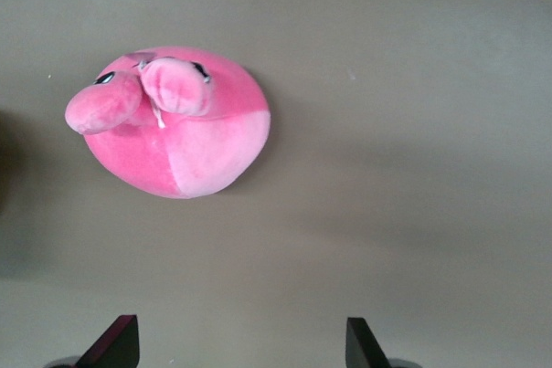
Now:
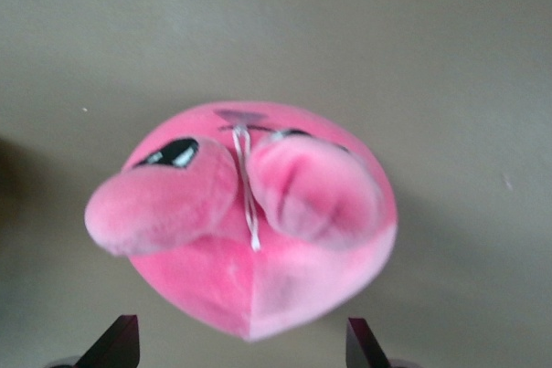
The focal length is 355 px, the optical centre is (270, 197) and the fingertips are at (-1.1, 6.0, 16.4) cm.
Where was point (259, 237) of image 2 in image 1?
[163, 120]
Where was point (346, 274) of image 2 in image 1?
[229, 142]
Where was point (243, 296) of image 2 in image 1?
[164, 157]
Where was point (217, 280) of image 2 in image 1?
[148, 153]
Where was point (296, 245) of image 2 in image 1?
[185, 122]
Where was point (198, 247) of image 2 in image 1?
[133, 135]
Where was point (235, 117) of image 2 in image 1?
[137, 56]
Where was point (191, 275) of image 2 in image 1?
[135, 154]
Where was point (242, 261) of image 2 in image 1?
[158, 137]
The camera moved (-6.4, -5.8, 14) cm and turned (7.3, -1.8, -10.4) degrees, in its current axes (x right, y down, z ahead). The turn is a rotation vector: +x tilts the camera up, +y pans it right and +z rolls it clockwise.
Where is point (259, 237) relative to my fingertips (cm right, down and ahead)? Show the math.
Same point in image 1: (163, 120)
Lens distortion: small
With the camera's turn undone = (163, 120) rotated by (-7.3, 1.8, 10.4) degrees = (188, 150)
Shift in y = 150 - 237 = -87 px
Pixels from centre = 150 - 197 = -47 px
Depth = (focal length * move down - pixels from centre * move ahead) / shift = (355 * (-5.8) - (-47) * 14) / (-87) = (-2059 - (-658)) / (-87) = -1401 / (-87) = 16.1 cm
Right of the camera = (x - centre x) * depth / focal length = (259 - 270) * 16.1 / 355 = -0.5 cm
Down from the camera = (y - centre y) * depth / focal length = (237 - 197) * 16.1 / 355 = 1.8 cm
From the fingertips = (right, down, depth) - fingertips = (-0.5, 1.8, 16.1) - (-1.1, 6.0, 16.4) = (0.6, -4.2, -0.3) cm
Between the fingers? no
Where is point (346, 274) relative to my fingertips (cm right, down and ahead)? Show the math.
Same point in image 1: (229, 142)
Lens distortion: small
With the camera's turn undone = (229, 142) rotated by (-7.3, 1.8, 10.4) degrees = (247, 182)
Shift in x = 247 - 346 = -99 px
Pixels from centre = 247 - 270 = -23 px
Depth = (focal length * move right - pixels from centre * move ahead) / shift = (355 * (-6.4) - (-23) * 14) / (-99) = (-2272 - (-322)) / (-99) = -1950 / (-99) = 19.7 cm
Right of the camera = (x - centre x) * depth / focal length = (346 - 270) * 19.7 / 355 = 4.2 cm
Down from the camera = (y - centre y) * depth / focal length = (274 - 197) * 19.7 / 355 = 4.3 cm
From the fingertips = (right, down, depth) - fingertips = (4.2, 4.3, 19.7) - (-1.1, 6.0, 16.4) = (5.3, -1.7, 3.3) cm
Between the fingers? no
